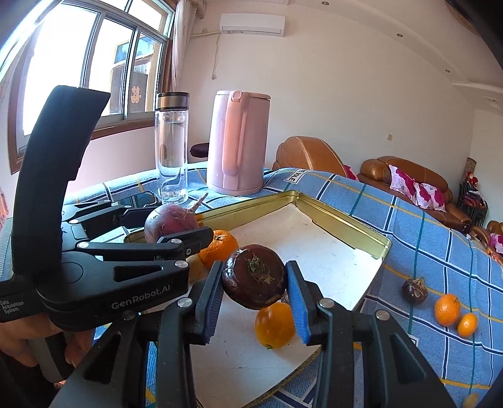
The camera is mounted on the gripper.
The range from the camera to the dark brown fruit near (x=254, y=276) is 10.2cm.
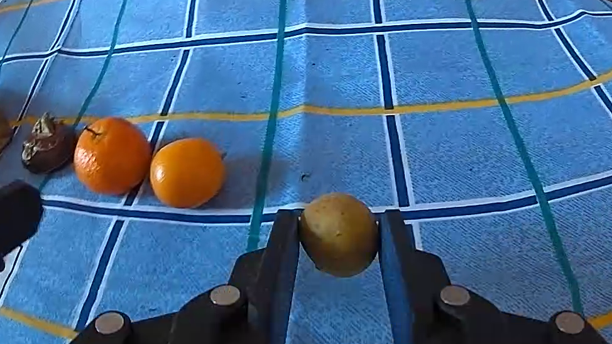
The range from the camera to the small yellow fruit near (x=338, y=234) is 10.8cm.
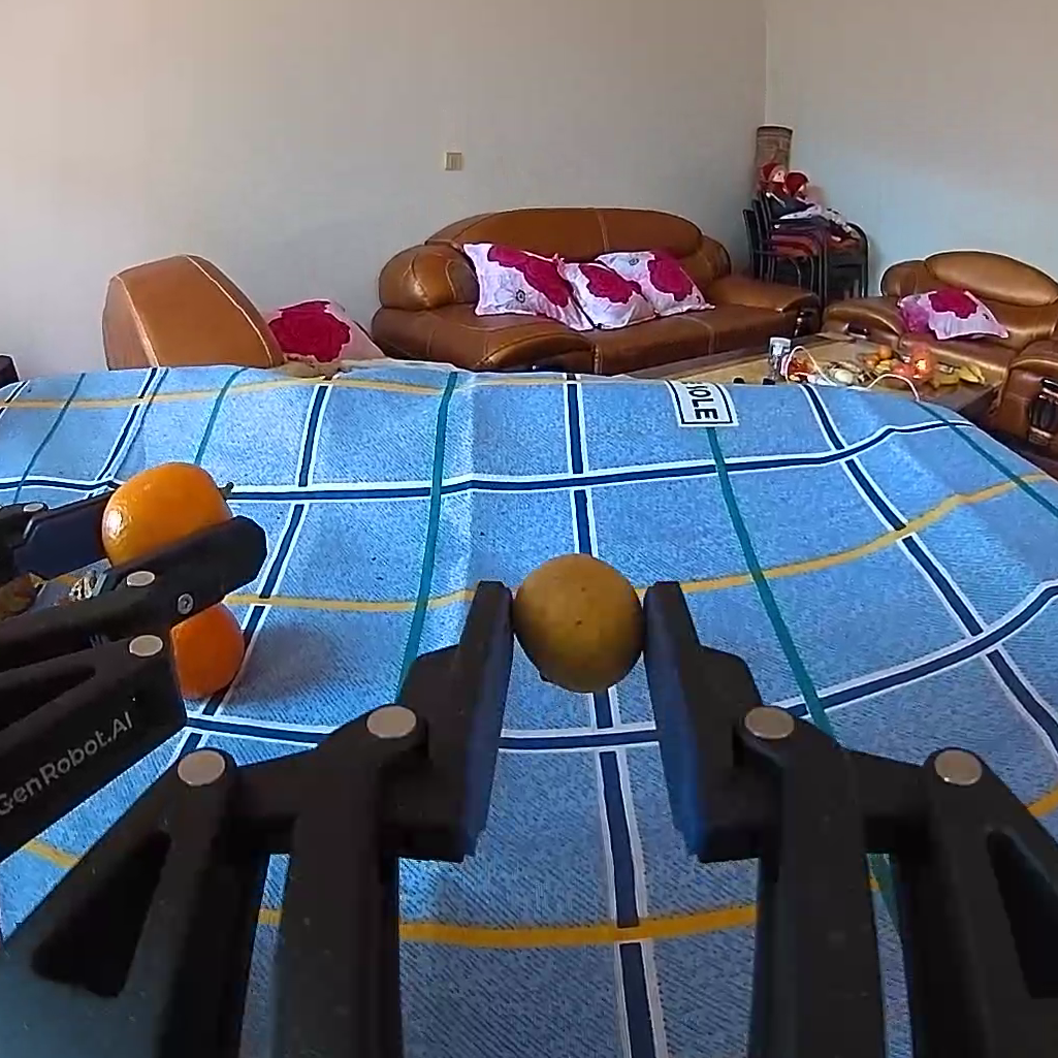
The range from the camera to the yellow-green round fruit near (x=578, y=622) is 11.0cm.
